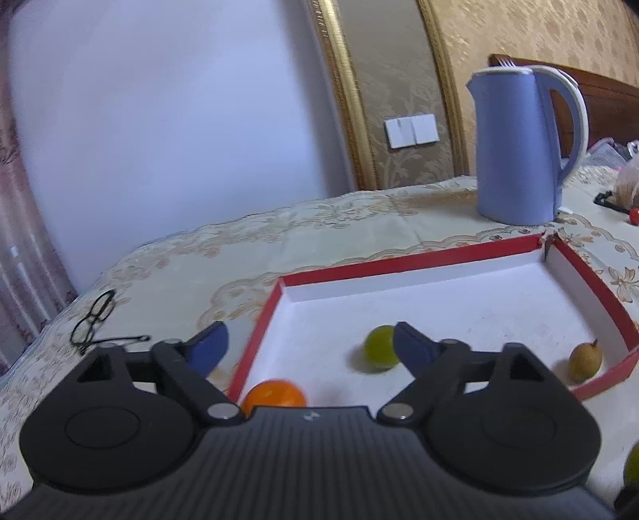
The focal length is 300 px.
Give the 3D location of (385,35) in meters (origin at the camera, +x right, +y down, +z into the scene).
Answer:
(0.233, -0.680, 0.729)

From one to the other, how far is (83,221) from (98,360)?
3.888 feet

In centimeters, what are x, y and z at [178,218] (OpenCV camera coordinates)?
(-46.4, -12.2, 96.5)

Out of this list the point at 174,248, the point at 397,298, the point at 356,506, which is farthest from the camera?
the point at 174,248

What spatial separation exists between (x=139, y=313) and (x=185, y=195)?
63.2cm

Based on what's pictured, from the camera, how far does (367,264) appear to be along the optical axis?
1.031 feet

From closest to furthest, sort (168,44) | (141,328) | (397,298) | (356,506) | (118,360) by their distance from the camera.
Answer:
1. (356,506)
2. (118,360)
3. (397,298)
4. (141,328)
5. (168,44)

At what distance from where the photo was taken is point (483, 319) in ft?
0.770

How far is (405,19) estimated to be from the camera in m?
0.706

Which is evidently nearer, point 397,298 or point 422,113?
point 397,298

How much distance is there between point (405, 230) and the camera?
0.443 m

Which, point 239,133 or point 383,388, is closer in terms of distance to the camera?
point 383,388

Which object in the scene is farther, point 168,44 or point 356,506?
point 168,44

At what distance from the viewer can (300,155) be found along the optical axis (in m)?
0.941

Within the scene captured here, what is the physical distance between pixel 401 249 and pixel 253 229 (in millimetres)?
334

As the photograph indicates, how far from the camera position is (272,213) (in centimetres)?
69.5

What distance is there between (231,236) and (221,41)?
26.71 inches

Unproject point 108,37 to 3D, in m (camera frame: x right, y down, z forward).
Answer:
(-0.732, -0.774, 0.661)

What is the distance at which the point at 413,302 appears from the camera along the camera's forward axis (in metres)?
0.285

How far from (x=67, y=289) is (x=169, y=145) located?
31.50 inches

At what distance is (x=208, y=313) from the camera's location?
36.1cm

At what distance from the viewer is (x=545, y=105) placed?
284 mm

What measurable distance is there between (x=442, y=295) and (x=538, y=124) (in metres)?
0.291
